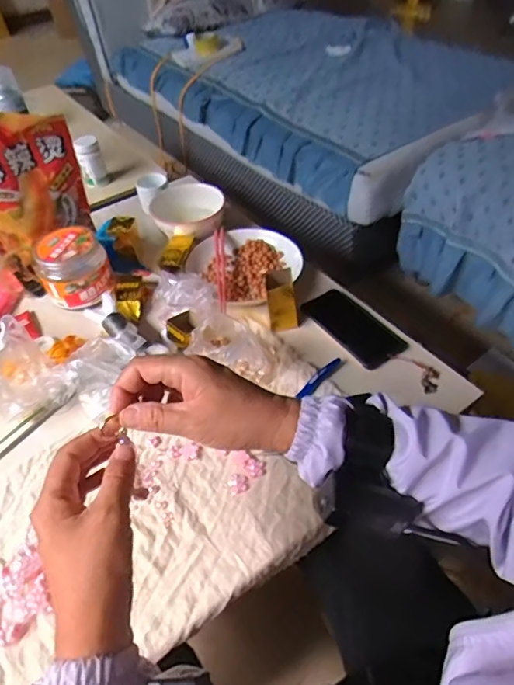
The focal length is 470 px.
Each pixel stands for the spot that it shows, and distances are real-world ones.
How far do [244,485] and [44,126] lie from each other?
60.6cm

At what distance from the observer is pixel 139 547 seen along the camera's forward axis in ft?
1.716

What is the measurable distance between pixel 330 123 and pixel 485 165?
420mm

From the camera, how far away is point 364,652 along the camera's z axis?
50.4cm

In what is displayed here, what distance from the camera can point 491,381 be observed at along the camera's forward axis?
1.226 meters

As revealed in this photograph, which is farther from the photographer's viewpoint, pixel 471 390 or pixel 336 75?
pixel 336 75

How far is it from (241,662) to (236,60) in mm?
1755

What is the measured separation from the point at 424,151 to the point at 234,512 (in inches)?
43.19

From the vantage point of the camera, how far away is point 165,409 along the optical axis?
1.178 feet

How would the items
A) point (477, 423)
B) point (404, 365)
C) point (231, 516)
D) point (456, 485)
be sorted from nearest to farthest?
1. point (456, 485)
2. point (477, 423)
3. point (231, 516)
4. point (404, 365)

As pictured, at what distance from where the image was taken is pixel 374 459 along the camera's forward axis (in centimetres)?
35.5

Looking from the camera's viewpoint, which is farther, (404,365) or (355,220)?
(355,220)

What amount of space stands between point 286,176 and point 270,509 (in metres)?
1.061

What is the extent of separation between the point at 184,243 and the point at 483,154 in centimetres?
81.1

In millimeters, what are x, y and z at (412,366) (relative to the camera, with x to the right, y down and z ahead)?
(224, 35, 681)

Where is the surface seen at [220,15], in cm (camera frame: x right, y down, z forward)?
(-14.2, -126.0, 182.5)

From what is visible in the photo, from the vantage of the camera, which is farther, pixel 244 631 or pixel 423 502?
pixel 244 631

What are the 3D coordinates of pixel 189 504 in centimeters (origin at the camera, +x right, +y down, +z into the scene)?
(-7.9, 19.0, 55.6)

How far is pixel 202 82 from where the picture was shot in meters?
1.621

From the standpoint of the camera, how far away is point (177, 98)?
66.24 inches

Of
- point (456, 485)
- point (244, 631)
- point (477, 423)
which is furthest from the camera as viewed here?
point (244, 631)

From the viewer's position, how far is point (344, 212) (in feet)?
4.270

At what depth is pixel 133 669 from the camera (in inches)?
11.71
